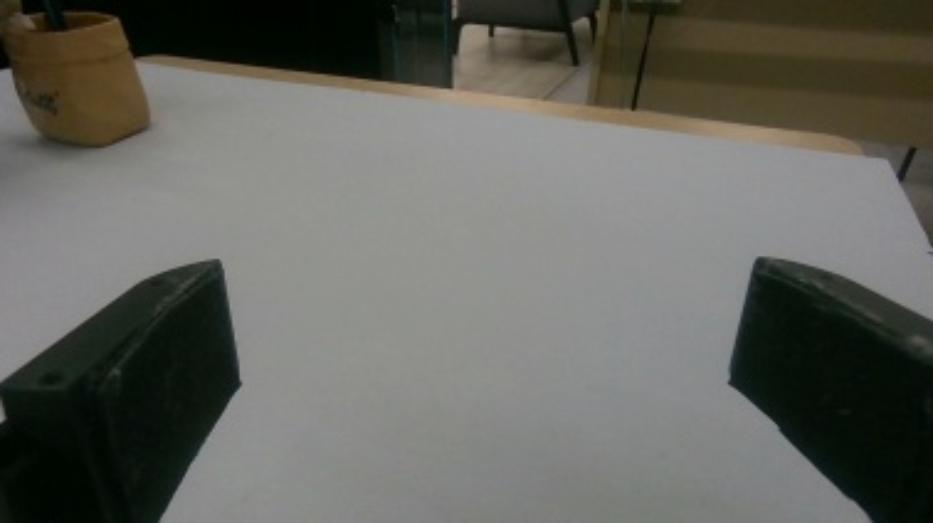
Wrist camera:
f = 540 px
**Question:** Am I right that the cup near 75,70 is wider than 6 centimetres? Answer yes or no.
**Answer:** yes

